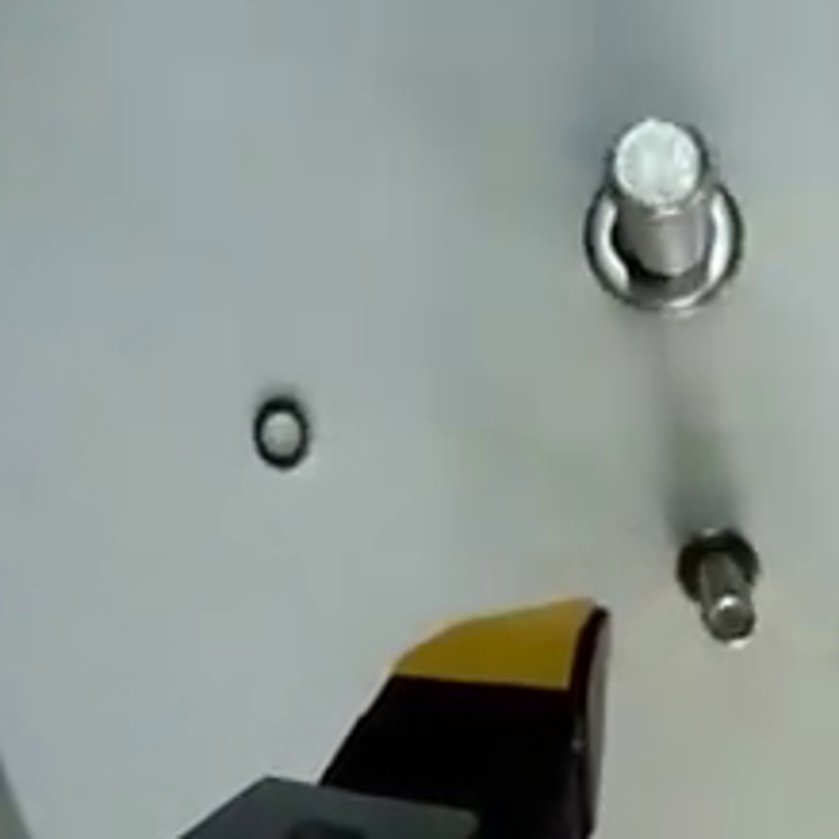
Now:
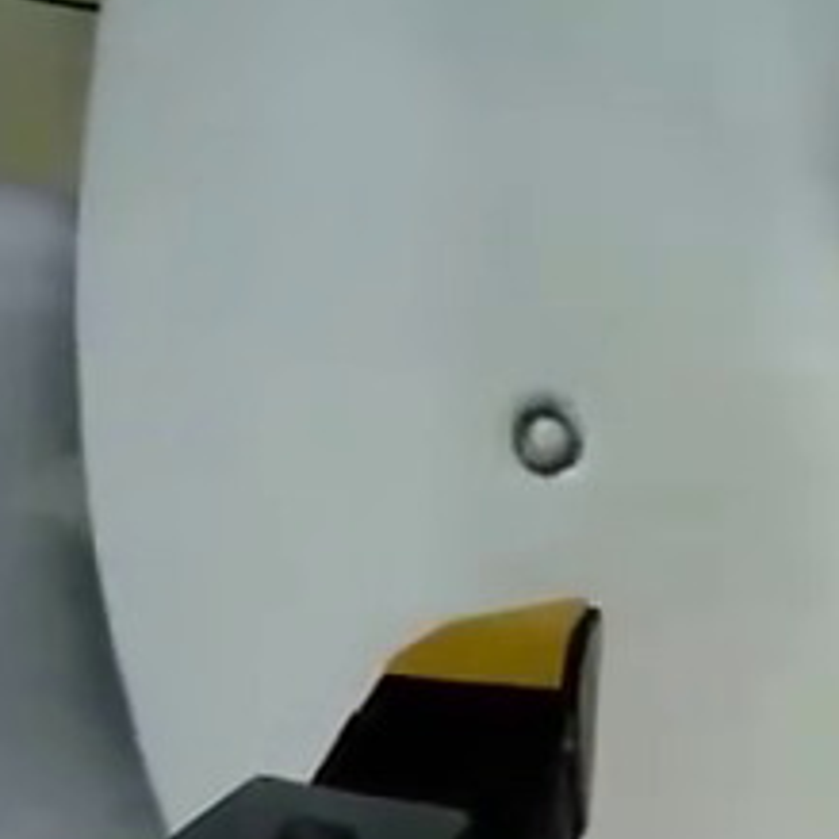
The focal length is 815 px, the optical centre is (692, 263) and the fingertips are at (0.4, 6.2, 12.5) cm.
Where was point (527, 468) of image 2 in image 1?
[266, 460]
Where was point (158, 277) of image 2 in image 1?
out of view
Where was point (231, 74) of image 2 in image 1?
[50, 75]
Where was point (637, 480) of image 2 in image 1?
[368, 476]
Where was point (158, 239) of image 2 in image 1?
out of view
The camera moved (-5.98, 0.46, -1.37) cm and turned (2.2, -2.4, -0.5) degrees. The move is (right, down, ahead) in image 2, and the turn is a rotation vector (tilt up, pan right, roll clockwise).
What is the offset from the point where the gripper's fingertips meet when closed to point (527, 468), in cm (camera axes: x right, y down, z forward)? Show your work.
Match in image 1: (266, 460)
Lens distortion: too large to triangulate
Estimated depth ≈ 20.5 cm
Right of the camera ≈ -4.3 cm
Down from the camera ≈ 5.4 cm
Offset = (right, down, depth) - fingertips = (-4.3, 5.4, 20.5) - (0.4, 6.2, 12.5) = (-4.7, -0.8, 8.0) cm
Between the fingers? no
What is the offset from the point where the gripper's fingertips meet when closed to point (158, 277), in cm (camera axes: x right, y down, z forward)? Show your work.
Match in image 1: out of view, so can't triangulate
Estimated depth ≈ 22.1 cm
Right of the camera ≈ -17.1 cm
Down from the camera ≈ 0.5 cm
Offset = (right, down, depth) - fingertips = (-17.1, 0.5, 22.1) - (0.4, 6.2, 12.5) = (-17.5, -5.7, 9.6) cm
Between the fingers? no
